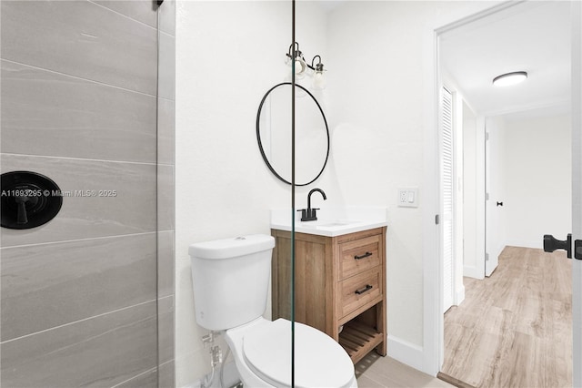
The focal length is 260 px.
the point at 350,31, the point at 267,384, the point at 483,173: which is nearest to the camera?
the point at 267,384

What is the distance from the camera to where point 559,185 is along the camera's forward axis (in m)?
2.79

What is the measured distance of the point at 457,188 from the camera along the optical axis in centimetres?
243

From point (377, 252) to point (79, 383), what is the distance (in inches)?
56.1

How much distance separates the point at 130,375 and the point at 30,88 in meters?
0.77

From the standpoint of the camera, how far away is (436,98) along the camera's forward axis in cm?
147

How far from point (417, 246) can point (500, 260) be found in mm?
2841

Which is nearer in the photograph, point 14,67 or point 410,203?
point 14,67

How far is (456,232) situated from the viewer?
2.38m

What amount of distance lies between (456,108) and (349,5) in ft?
4.47

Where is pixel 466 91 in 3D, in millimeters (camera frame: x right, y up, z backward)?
(1779, 1039, -2691)

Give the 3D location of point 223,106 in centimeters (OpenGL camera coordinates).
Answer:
(-25, 33, -98)

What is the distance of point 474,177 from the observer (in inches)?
118

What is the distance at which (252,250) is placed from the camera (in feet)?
3.16

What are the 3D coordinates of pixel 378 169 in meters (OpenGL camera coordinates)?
(0.56, 0.15, -1.69)

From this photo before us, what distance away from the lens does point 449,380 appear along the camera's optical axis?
1414 millimetres

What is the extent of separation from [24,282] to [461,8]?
2028 mm

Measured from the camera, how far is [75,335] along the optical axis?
65 centimetres

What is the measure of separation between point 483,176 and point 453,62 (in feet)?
4.63

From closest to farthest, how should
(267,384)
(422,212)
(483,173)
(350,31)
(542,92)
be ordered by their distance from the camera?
(267,384) → (422,212) → (350,31) → (542,92) → (483,173)

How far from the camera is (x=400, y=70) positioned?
159 centimetres

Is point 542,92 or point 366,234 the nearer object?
point 366,234

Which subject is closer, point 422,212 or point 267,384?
point 267,384
